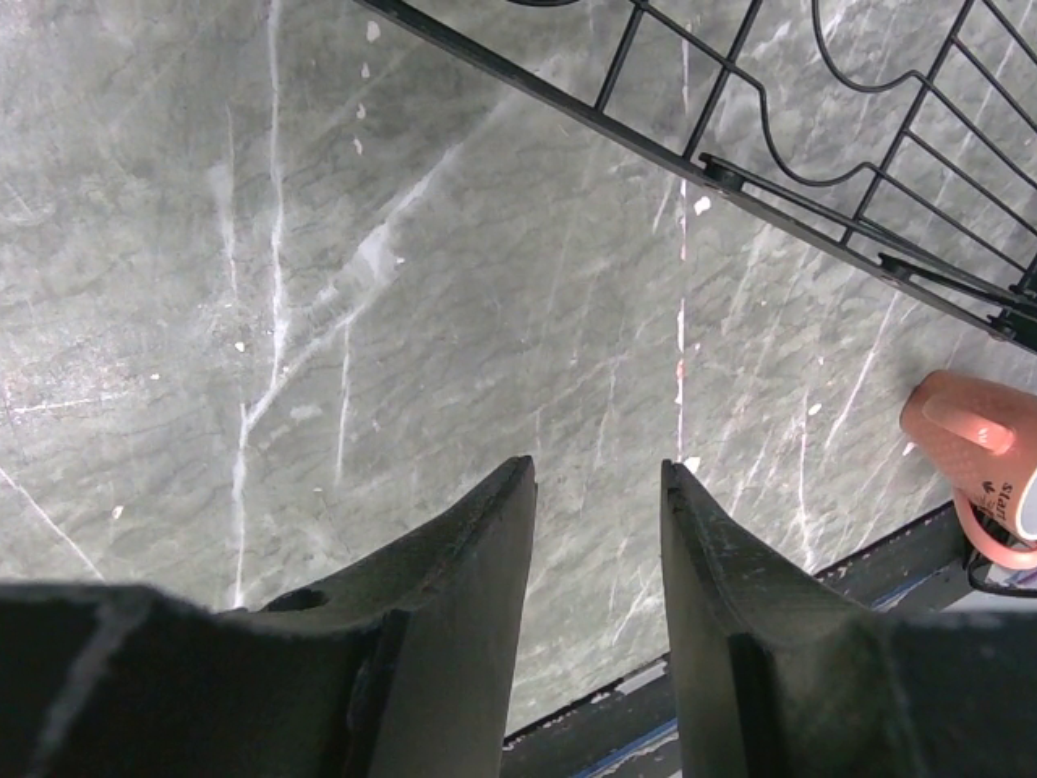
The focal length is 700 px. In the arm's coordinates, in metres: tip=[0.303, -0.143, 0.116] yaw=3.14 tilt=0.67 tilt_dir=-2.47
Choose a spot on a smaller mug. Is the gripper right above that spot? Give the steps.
Smaller mug: pixel (1019, 453)
Spot straight below the gripper: (437, 315)
Gap right in the image ≈ 0.251 m
Gap up in the image ≈ -0.097 m
Image right, in the arm's axes = (cos(yaw), sin(yaw)) = (cos(3.14), sin(3.14)) = (-1.000, 0.002)
Image up, in the arm's axes = (-sin(yaw), cos(yaw)) = (-0.002, -1.000)
Move = gap right × image right + gap up × image up = 0.251 × (-1.000, 0.002) + (-0.097) × (-0.002, -1.000) = (-0.251, 0.098) m
Target = tip + move = (0.303, -0.143) + (-0.251, 0.098) = (0.052, -0.045) m
Distance to move = √((-0.251)² + 0.098²) = 0.269 m
Lined up (within 0.02 m)? 0.269 ≥ 0.02, so no
